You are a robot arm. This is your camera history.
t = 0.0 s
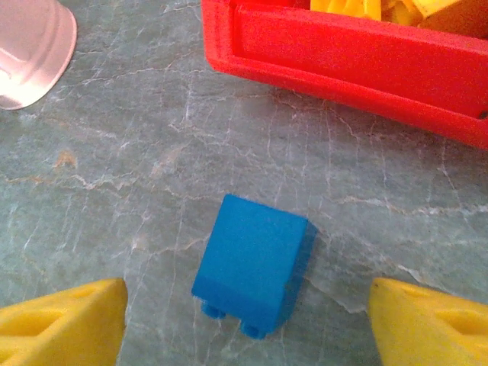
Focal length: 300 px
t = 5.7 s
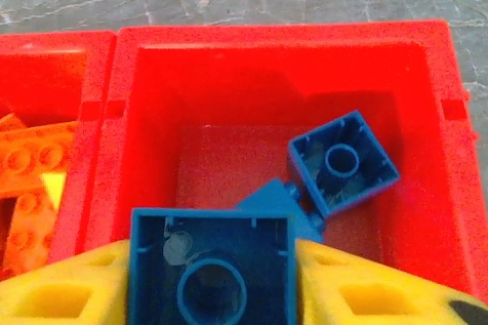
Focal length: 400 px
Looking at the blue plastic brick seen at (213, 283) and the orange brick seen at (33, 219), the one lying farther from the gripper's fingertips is the orange brick.
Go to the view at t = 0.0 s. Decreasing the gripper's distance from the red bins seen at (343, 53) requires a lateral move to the right.
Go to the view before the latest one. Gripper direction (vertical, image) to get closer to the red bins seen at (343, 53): up.
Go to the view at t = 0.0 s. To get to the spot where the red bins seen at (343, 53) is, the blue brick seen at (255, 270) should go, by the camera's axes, 2.9 cm right, 7.3 cm up and 0.1 cm forward.
